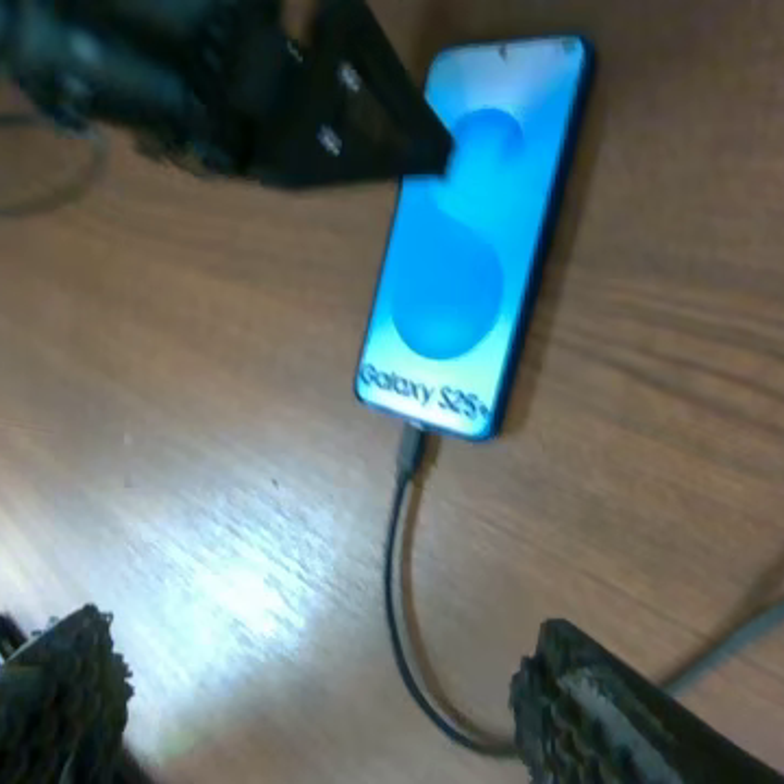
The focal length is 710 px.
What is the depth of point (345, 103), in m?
0.236
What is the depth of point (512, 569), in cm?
27.4
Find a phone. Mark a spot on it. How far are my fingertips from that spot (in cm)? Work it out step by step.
Where the fingertips would meet: pixel (325, 649), depth: about 9.5 cm
Phone: pixel (504, 88), depth: about 28.4 cm
Ahead = object depth - fingertip depth = 28.4 - 9.5 = 18.9 cm
Right of the fingertips: about 7.2 cm
Down from the fingertips: about -15.6 cm
Distance = sqrt(ahead^2 + right^2 + down^2) = sqrt(18.9^2 + 7.2^2 + (-15.6)^2) = 25.5 cm
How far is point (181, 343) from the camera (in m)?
0.432
